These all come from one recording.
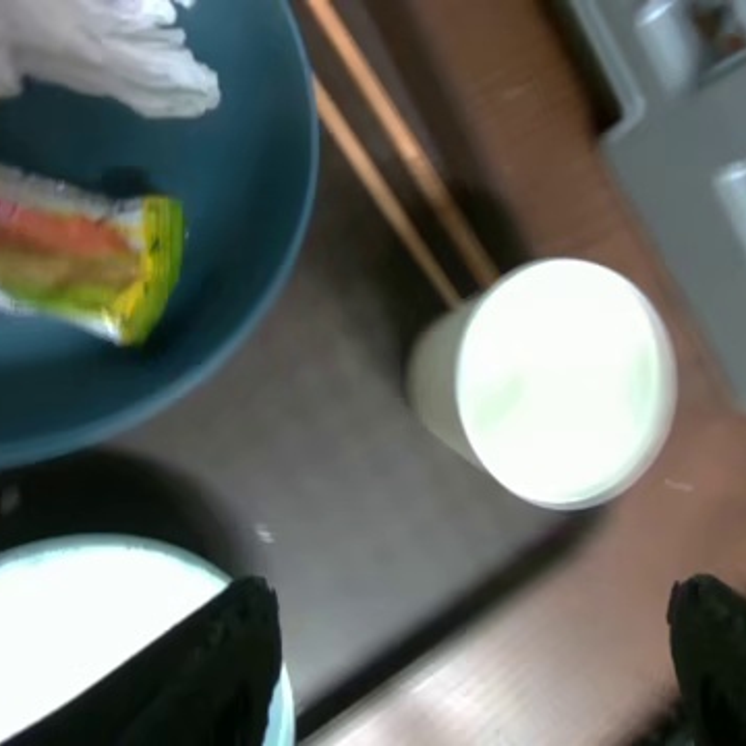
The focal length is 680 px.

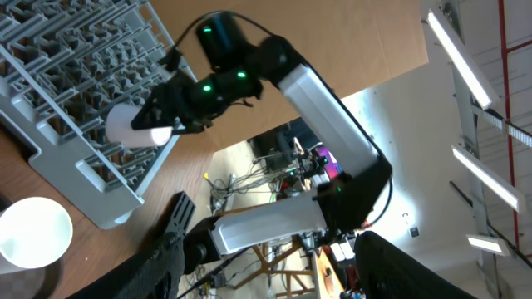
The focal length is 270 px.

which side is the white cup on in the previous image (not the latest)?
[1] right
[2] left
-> [1] right
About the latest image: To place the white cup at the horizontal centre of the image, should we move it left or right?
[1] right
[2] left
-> [1] right
